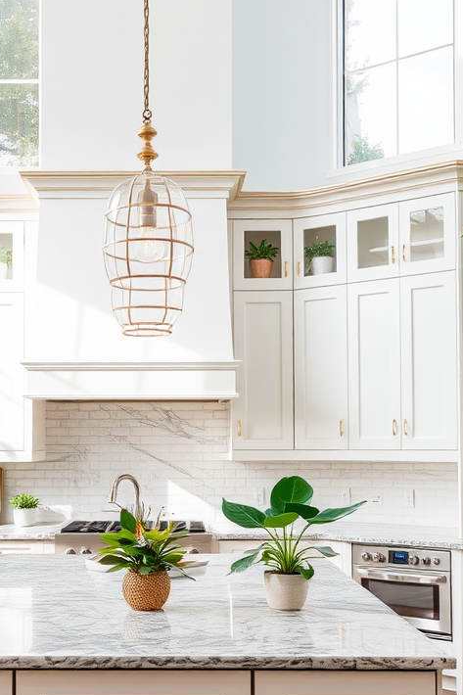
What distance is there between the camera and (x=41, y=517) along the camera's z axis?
6544 mm

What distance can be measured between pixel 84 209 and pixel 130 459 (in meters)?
1.70

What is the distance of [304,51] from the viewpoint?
711cm

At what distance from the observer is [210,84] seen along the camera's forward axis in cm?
647

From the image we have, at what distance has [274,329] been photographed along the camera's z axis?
6537 mm

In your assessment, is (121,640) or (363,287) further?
(363,287)

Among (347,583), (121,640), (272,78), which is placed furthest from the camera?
(272,78)

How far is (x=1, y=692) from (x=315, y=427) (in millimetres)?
4053

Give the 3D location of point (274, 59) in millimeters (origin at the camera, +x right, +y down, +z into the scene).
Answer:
(288, -1974, 7091)

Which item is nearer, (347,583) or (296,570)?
(296,570)

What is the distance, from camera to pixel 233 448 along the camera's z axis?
646 cm

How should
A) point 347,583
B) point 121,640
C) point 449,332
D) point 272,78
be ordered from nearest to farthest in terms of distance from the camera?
1. point 121,640
2. point 347,583
3. point 449,332
4. point 272,78

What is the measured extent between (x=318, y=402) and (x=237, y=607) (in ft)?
10.9

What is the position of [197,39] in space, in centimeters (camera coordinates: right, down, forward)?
(-22, -194, 650)

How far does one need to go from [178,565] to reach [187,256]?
3.60ft

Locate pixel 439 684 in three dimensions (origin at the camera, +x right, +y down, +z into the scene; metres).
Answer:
(0.52, 0.85, 2.61)

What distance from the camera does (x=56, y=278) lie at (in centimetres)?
613

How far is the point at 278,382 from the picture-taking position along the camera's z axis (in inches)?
256

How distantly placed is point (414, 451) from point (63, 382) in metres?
2.11

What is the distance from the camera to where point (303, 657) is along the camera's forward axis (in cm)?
254

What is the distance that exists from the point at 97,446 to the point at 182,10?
2.88m

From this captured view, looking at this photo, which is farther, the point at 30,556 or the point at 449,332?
the point at 449,332

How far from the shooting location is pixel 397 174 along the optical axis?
6132mm
